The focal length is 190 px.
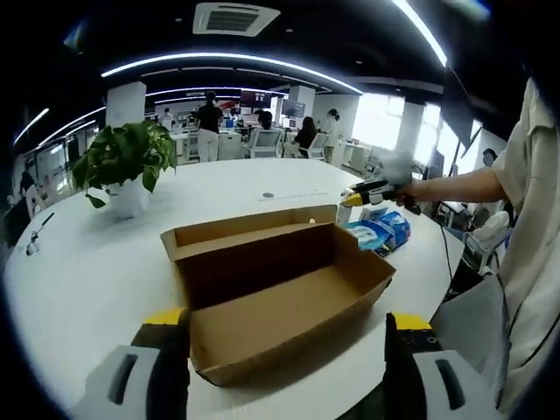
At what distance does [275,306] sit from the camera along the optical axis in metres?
0.28

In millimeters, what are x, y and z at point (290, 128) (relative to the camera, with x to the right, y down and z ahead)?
(45, -2083, 3424)

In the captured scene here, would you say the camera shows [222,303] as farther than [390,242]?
No

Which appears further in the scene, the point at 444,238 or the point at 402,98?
the point at 402,98

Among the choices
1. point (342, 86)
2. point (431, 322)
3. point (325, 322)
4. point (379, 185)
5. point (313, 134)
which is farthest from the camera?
point (342, 86)

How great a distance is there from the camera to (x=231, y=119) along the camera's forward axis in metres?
4.45

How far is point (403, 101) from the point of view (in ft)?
10.34

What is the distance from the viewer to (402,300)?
1.008 ft

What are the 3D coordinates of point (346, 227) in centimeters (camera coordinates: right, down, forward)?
(14.5, -0.4, 45.3)

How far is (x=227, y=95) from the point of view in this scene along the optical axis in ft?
15.56

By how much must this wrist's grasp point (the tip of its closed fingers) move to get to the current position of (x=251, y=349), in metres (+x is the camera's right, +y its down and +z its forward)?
(-0.048, 0.113, 0.084)

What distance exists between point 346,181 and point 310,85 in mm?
5513

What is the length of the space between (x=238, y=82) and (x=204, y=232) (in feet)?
21.27

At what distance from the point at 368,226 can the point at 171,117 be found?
5855mm

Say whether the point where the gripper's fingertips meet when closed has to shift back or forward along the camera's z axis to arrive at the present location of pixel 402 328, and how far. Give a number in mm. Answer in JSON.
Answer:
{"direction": "back", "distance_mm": 46}

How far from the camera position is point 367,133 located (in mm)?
4262

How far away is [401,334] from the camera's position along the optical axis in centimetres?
7.3

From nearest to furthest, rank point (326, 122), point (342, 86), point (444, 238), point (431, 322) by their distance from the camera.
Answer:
point (431, 322) → point (444, 238) → point (326, 122) → point (342, 86)

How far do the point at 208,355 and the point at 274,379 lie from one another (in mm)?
92

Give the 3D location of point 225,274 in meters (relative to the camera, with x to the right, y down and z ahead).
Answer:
(-0.097, 0.070, 0.266)

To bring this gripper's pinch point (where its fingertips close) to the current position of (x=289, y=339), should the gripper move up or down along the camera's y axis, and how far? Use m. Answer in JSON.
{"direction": "down", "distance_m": 0.051}

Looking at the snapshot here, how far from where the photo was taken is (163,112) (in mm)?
4158

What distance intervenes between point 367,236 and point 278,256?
229 mm

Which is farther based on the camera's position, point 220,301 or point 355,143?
point 355,143

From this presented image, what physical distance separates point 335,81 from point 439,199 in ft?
16.87

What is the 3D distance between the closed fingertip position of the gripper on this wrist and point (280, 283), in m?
0.20

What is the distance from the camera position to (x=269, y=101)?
8.961 feet
